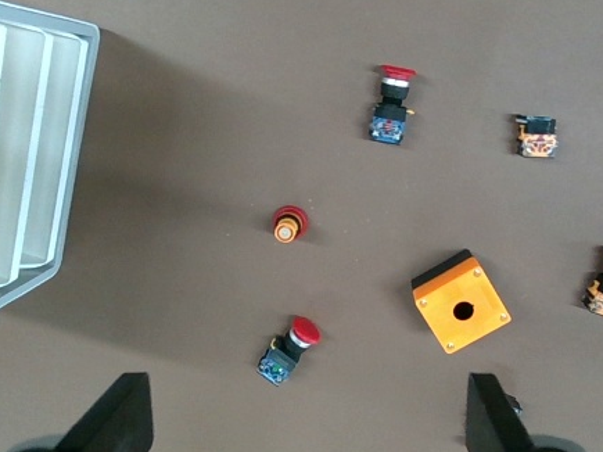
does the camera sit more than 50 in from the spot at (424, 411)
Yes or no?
no
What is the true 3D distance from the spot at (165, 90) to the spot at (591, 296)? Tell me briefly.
Around 20.6 in.
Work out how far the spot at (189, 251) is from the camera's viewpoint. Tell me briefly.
24.9 in.
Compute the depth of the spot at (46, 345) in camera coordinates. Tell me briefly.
26.9 in or so.
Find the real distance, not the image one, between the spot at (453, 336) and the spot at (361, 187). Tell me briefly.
About 7.4 in, straight-line.
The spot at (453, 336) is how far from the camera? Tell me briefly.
It's about 22.0 in away.
